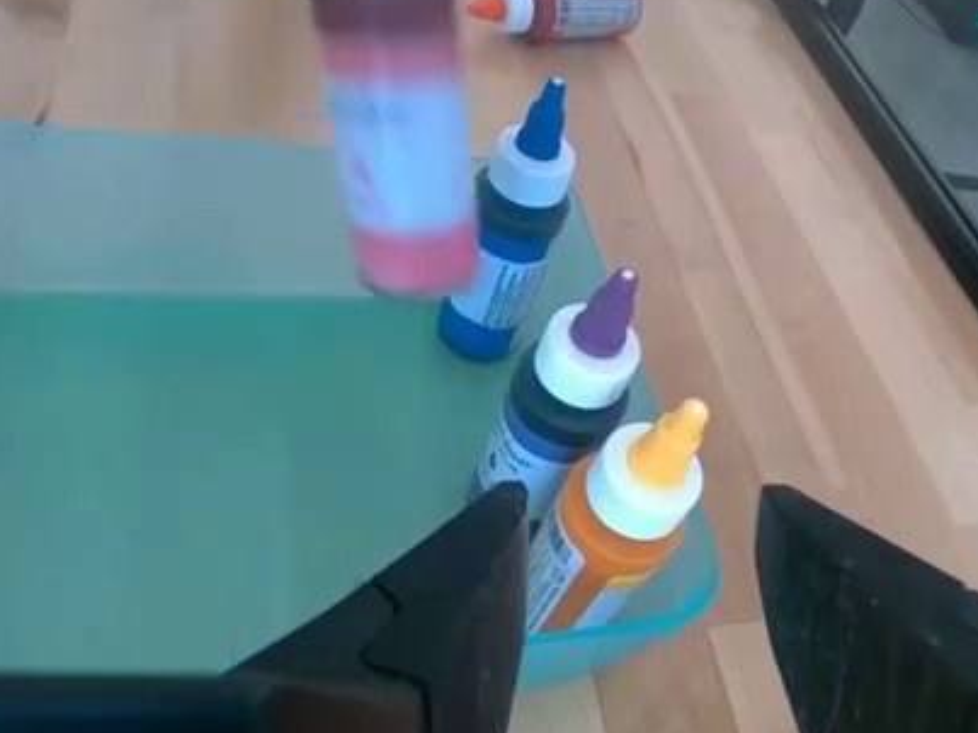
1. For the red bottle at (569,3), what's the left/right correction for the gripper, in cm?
left: 1 cm
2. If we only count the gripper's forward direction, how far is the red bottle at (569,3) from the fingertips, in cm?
about 43 cm
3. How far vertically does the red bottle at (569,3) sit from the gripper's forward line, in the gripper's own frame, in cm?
up: 11 cm
